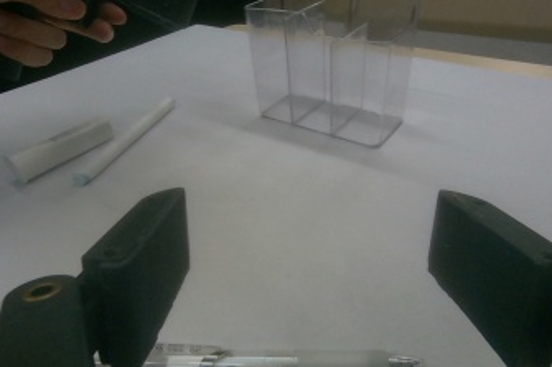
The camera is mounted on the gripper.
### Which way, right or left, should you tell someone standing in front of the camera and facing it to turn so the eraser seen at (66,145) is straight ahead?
right

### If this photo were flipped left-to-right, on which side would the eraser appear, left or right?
right

